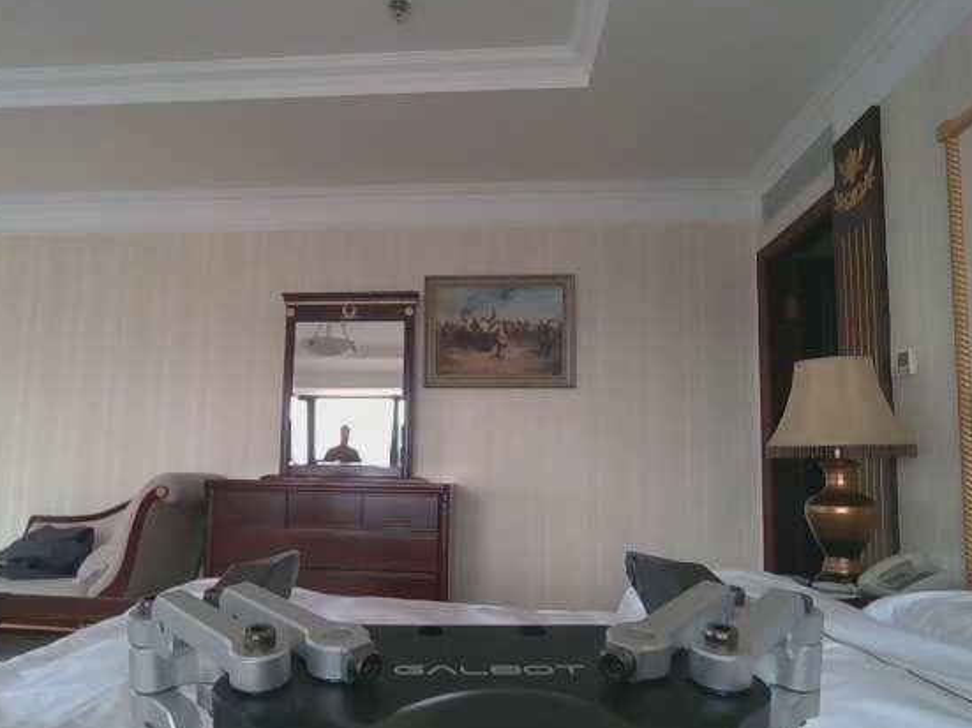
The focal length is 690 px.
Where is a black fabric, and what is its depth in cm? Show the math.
Position in the image: (48, 552)
Edges: (41, 527), (41, 577)
Apparent span = 577 − 527 = 50 px
Physical span ≈ 24.9 cm
Depth = focal length × physical span / apparent span = 690 × 24.9 / 50 = 343.6 cm
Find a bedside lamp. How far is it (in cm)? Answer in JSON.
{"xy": [837, 420], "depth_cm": 215.3}
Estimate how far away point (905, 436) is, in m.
2.11
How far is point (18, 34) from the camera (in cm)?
268.2
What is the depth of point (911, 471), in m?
2.23
